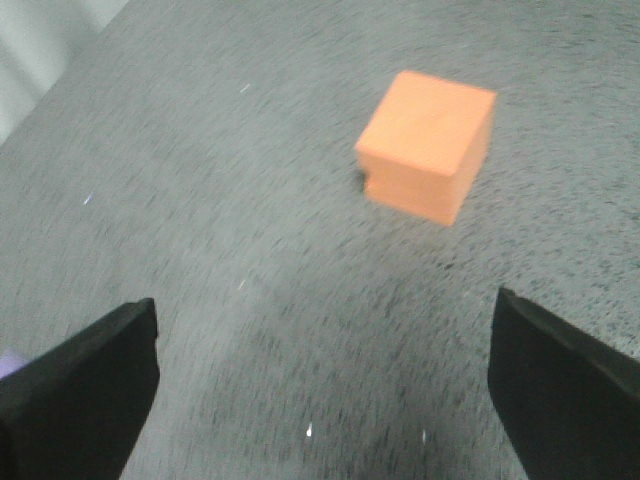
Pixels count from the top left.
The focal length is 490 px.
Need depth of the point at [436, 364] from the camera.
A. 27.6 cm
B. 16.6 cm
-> A
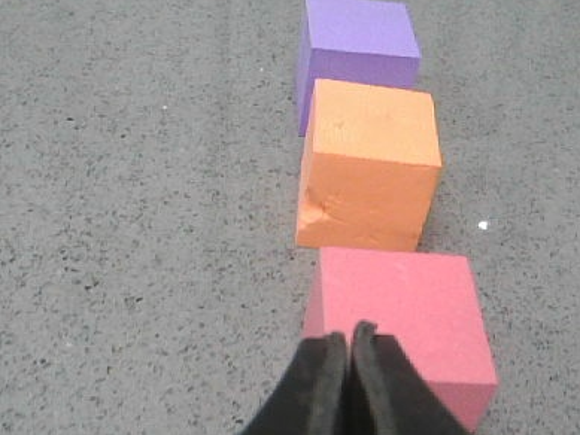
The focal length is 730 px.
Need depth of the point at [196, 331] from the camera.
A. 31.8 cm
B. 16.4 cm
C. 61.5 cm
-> A
